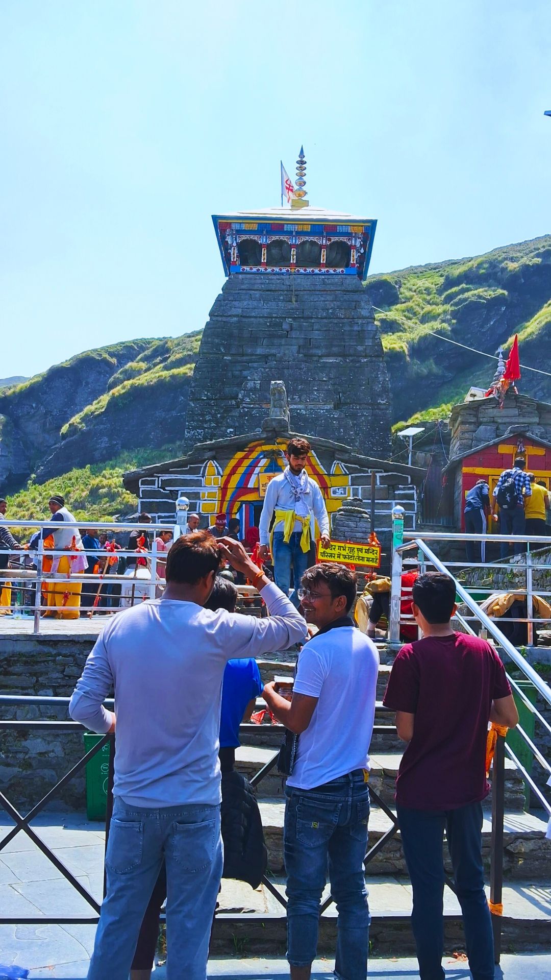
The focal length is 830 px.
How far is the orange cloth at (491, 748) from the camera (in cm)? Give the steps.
Endpoints: (504, 726), (487, 778)
Actual size ≈ 27.6 cm
Size in pixels = √((504 - 487)² + (778 - 726)²) = 55 px
Distance from the camera = focal length · actual size / size in pixels = 830 · 27.6 / 55 = 416.5 cm
